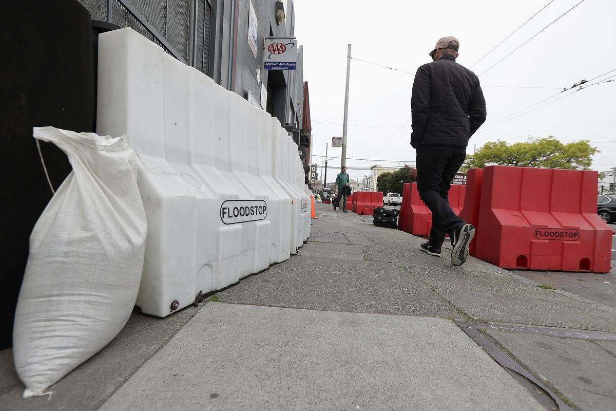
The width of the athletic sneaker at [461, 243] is 0.11m.
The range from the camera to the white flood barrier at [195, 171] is 1.47m.
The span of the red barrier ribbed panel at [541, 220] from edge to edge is 0.97m.
